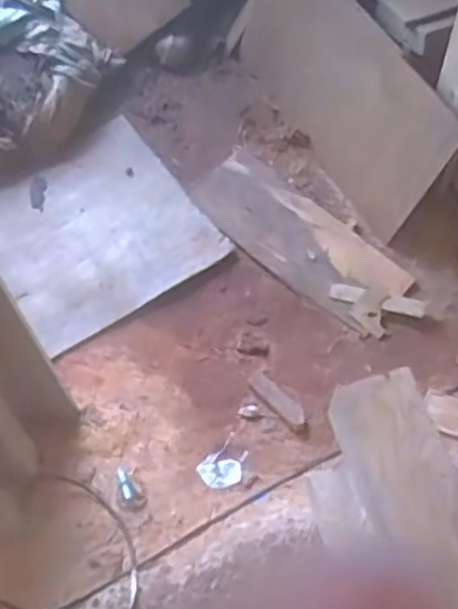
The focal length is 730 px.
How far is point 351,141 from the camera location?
1.785m

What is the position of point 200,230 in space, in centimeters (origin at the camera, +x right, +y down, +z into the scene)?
(-7.0, -18.4, 180.3)

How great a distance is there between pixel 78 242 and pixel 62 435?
0.500 meters

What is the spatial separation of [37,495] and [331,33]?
3.992 feet

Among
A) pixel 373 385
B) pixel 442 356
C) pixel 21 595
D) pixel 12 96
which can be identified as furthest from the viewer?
pixel 12 96

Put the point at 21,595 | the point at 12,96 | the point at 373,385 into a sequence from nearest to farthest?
the point at 373,385, the point at 21,595, the point at 12,96

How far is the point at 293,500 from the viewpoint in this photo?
144.0 centimetres

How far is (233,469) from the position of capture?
1.518 metres

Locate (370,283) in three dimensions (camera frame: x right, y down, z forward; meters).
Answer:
(0.331, -0.050, 1.721)

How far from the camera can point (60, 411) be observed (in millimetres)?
1484

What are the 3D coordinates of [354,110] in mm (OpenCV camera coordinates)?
(301, -468, 1769)

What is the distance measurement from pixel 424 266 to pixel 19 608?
44.90 inches

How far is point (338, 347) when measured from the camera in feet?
5.540

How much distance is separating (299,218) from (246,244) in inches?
5.87

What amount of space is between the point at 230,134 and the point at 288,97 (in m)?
0.176

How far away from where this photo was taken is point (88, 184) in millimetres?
1886

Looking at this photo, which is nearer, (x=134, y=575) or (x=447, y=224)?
(x=134, y=575)

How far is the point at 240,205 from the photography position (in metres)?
1.860

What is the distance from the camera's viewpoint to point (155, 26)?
195.2 cm

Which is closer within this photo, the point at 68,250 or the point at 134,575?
the point at 134,575

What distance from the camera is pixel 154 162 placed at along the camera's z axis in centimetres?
189.3

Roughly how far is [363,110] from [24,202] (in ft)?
2.839

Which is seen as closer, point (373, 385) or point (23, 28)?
point (373, 385)
